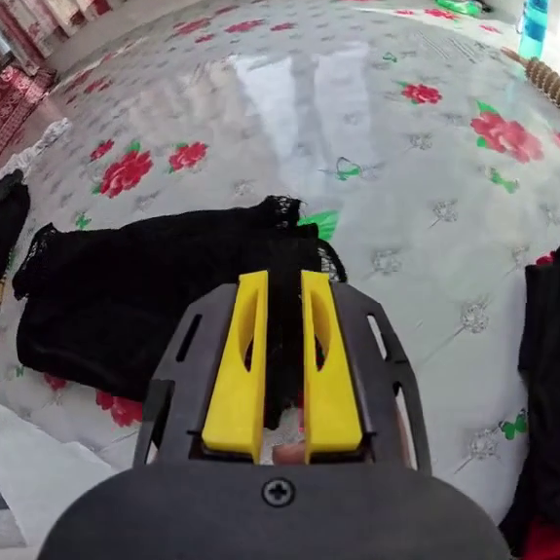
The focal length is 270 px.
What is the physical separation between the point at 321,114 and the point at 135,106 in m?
0.620

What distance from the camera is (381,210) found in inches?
14.77

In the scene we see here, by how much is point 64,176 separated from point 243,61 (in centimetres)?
63.9

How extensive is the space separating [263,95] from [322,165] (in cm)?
28.9

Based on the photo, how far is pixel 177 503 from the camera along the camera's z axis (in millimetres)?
41

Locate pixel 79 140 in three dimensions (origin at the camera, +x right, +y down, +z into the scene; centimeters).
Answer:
(-68.3, -48.2, 71.6)

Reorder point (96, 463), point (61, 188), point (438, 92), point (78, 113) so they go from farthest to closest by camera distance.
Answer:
point (78, 113)
point (61, 188)
point (438, 92)
point (96, 463)

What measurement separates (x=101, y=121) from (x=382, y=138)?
2.930 feet

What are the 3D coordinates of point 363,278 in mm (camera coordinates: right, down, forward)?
(107, -3, 341)

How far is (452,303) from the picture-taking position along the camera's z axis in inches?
12.03

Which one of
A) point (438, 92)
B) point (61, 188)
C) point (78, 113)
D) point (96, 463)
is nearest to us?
point (96, 463)

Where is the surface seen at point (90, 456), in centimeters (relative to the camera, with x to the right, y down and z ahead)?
(-29.0, 27.1, 30.6)

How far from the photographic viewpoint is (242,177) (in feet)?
1.494

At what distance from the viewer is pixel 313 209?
1.305 ft

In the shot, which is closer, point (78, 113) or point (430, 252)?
point (430, 252)

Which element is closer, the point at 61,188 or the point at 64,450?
the point at 64,450

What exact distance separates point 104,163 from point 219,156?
36.3 centimetres

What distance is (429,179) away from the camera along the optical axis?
0.383m

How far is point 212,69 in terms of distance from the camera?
68.5 centimetres

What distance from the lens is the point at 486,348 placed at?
0.275 m

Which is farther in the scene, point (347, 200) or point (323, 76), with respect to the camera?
point (323, 76)

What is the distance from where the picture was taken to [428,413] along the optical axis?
0.262 meters

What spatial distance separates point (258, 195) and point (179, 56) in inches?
35.71
